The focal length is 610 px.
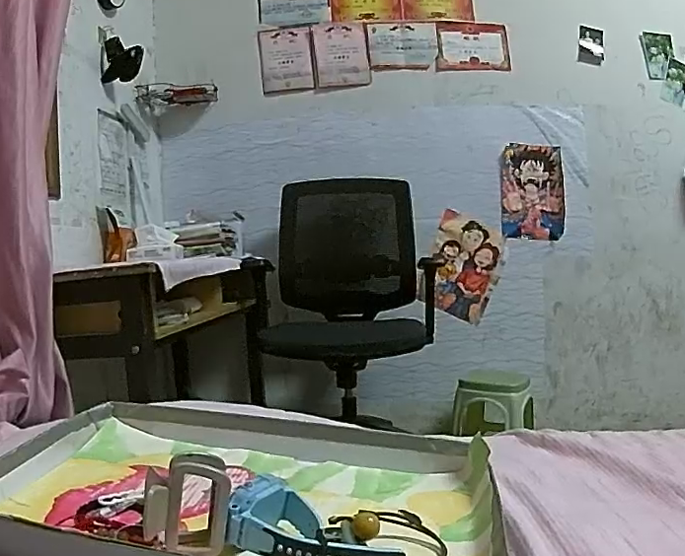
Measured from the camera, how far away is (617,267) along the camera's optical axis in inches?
87.07

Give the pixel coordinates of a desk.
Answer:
(142,306)

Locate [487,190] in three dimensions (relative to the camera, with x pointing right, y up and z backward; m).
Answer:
(0.540, 0.345, -2.244)

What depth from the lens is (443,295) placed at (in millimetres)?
2261

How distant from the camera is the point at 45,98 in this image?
1.213m

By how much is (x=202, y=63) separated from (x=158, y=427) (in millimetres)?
2067

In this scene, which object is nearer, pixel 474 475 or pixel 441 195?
pixel 474 475

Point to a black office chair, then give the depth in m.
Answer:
[344, 286], 2.064 m

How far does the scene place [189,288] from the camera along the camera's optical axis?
155.2 centimetres

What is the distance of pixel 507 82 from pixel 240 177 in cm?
109.1

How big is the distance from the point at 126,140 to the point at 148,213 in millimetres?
303

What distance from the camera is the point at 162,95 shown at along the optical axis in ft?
7.260

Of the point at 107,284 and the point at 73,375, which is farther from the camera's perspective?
the point at 73,375

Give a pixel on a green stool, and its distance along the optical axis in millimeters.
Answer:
(493, 404), 1967 millimeters

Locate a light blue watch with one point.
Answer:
[290,527]

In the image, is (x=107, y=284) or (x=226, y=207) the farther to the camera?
(x=226, y=207)

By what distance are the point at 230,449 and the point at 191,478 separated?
7.7cm

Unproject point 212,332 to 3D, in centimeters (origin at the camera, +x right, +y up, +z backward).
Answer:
(-49.9, -20.5, -230.9)

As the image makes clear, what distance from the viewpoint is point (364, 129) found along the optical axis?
2268 millimetres

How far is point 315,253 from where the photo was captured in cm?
207.6

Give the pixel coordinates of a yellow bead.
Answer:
(364, 527)

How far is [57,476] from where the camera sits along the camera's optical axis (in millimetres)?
429
